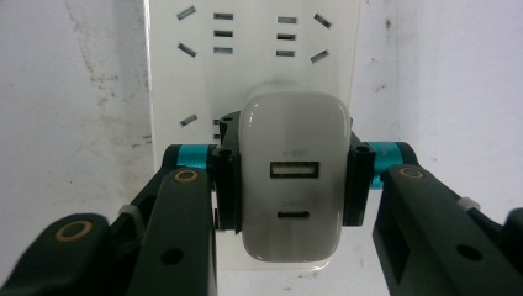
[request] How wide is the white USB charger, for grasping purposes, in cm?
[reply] 2.4
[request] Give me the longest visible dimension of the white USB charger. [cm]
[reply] 4.3
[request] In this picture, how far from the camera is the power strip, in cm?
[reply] 10.9
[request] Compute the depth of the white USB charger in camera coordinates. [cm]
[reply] 6.3
